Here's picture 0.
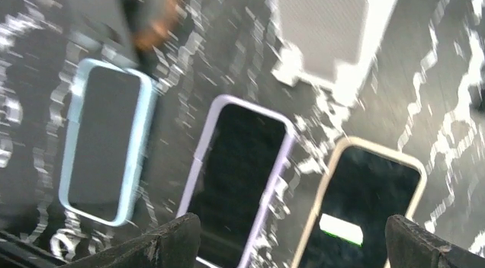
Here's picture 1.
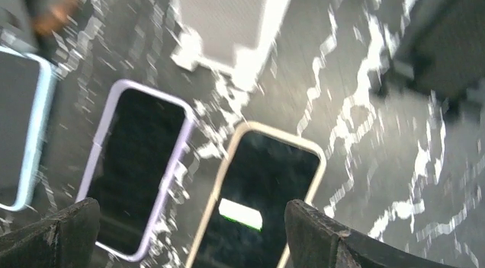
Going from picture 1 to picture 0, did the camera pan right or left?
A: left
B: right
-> A
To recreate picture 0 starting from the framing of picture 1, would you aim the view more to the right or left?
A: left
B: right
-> A
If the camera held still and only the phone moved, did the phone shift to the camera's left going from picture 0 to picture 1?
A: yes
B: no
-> A
